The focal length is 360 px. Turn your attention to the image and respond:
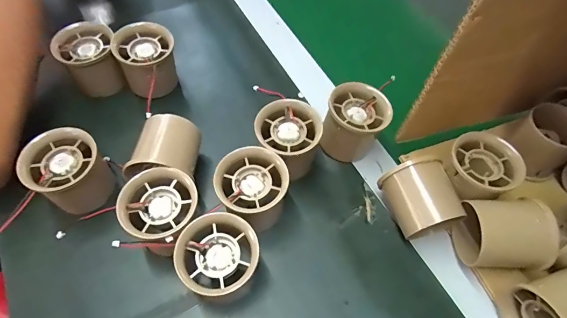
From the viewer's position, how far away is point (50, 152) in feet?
0.94

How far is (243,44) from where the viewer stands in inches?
17.57

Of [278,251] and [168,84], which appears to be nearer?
[278,251]

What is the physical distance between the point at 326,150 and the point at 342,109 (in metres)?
0.04

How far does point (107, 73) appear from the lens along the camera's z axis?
361mm

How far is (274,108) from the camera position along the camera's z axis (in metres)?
0.31

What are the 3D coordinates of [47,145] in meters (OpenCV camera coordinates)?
(-0.188, -0.011, 0.288)

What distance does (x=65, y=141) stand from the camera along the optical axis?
0.957 ft

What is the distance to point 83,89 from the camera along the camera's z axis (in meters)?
0.36

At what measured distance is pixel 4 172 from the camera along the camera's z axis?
0.29 m

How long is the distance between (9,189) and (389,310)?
0.32 metres

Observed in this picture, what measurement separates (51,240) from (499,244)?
34.7 centimetres

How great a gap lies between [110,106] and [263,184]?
0.21 meters

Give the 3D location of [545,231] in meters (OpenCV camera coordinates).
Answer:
(0.188, 0.052, 0.261)

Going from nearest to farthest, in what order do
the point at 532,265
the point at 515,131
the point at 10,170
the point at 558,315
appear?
the point at 558,315, the point at 532,265, the point at 10,170, the point at 515,131

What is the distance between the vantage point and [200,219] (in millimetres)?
257

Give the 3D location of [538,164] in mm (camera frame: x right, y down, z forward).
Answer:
(232, 5, 330)

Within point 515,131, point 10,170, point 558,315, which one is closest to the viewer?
point 558,315

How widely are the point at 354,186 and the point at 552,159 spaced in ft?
0.58

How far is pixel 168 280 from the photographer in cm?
28.3

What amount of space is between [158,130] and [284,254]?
0.14 meters

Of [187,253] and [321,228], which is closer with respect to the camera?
[187,253]

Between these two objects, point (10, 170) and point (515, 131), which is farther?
point (515, 131)
